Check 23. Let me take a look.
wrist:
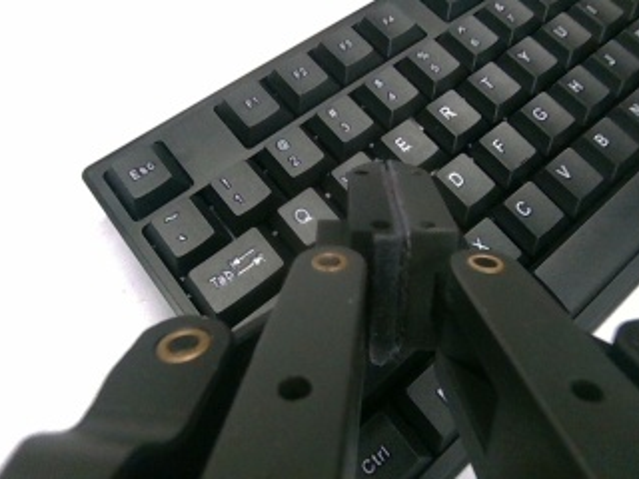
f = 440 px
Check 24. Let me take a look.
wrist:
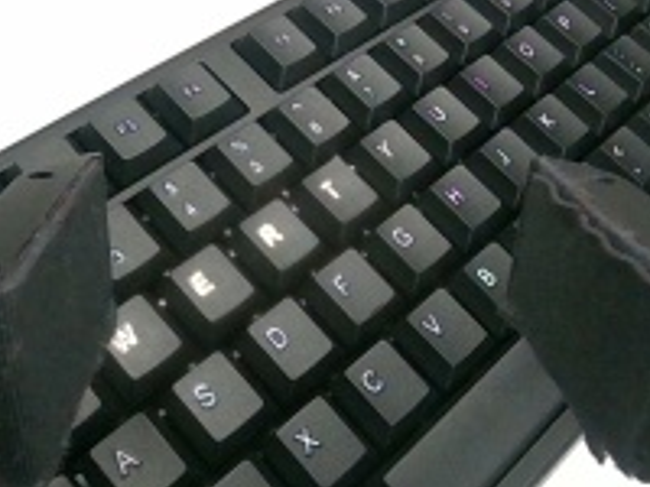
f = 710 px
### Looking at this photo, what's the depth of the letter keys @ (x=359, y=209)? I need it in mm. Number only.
159

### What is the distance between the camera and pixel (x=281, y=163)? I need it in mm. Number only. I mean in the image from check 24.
160

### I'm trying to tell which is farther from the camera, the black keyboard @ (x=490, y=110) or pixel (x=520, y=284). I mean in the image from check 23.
black keyboard @ (x=490, y=110)

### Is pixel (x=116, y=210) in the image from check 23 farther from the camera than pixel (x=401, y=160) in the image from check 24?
no

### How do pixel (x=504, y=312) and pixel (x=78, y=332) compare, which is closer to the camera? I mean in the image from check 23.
pixel (x=504, y=312)

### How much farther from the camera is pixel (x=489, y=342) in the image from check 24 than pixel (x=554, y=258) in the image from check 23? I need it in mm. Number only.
38

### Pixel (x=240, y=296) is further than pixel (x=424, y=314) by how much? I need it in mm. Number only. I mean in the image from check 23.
24

